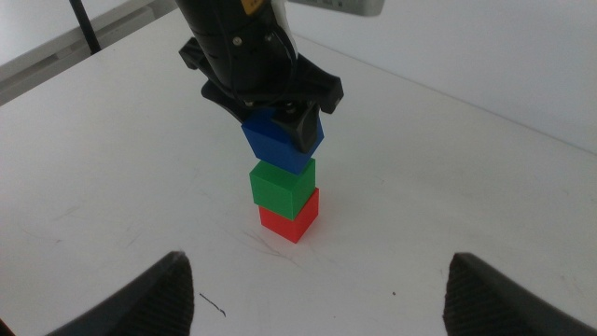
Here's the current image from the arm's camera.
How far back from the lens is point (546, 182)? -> 55.5cm
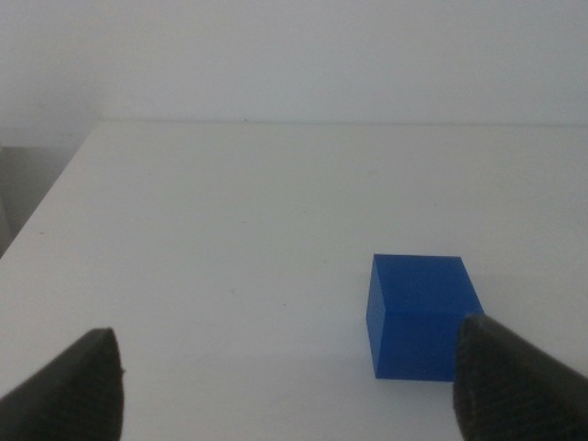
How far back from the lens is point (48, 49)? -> 58.2cm
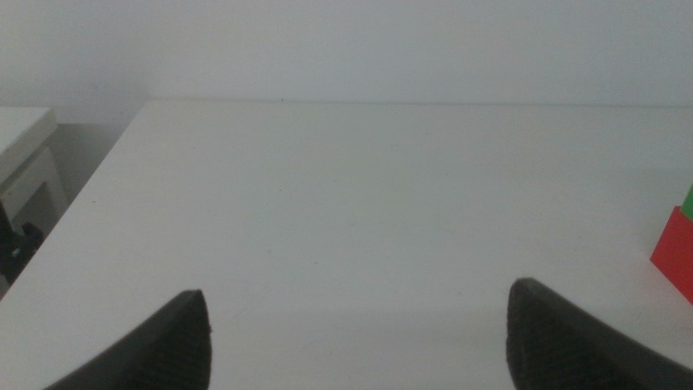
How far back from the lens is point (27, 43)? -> 57.1cm
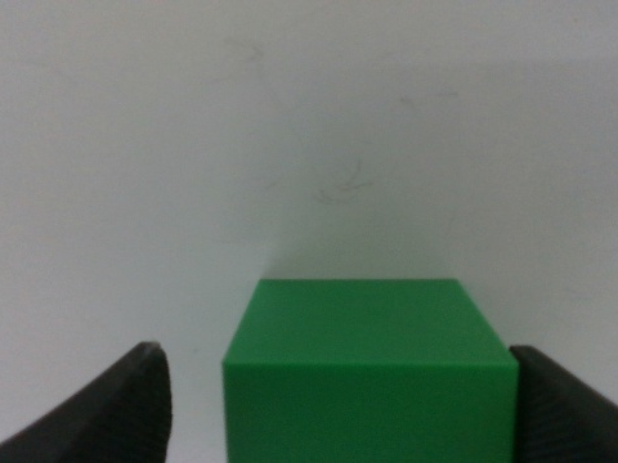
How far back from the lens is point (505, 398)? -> 10.3cm
